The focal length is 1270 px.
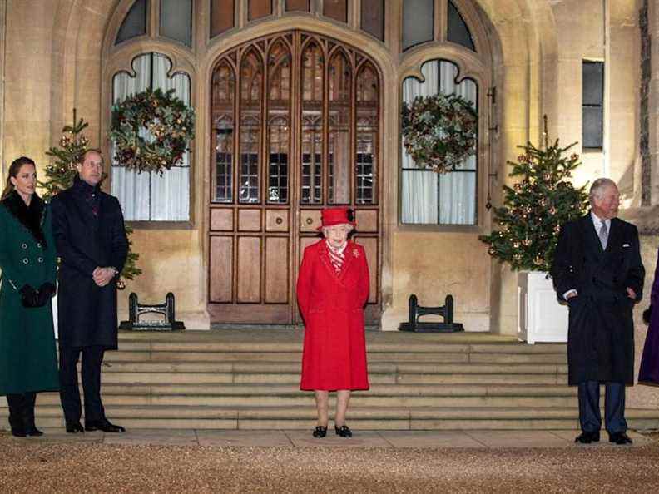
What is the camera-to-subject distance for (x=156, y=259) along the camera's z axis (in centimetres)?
1307

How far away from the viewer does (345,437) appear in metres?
8.76

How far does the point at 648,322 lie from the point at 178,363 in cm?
371

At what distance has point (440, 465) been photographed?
24.7 feet

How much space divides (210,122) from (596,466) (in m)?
6.93

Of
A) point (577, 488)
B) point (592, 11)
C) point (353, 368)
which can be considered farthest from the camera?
point (592, 11)

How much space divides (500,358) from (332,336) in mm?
2488

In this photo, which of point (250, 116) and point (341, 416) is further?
point (250, 116)

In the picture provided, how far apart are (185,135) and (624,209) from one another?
4.58 metres

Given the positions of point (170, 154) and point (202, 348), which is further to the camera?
point (170, 154)

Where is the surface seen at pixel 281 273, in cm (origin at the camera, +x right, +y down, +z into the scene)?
(-50, 28, 1345)

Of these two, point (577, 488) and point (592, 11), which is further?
point (592, 11)

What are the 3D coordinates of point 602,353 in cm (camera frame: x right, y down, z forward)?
(186, 73, 865)

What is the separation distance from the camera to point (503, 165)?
1303 cm

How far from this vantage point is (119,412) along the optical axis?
30.9 feet

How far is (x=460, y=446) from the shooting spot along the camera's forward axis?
8.56 m

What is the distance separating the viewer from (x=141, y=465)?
731 cm

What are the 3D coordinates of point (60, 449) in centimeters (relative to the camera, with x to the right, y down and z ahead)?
(-166, 125, 787)

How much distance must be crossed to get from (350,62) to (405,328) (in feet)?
9.45

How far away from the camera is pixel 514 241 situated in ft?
38.6

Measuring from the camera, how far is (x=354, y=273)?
28.8ft

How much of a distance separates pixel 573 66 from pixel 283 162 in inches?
125

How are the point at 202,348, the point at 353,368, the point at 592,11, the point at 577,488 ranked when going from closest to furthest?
the point at 577,488 → the point at 353,368 → the point at 202,348 → the point at 592,11
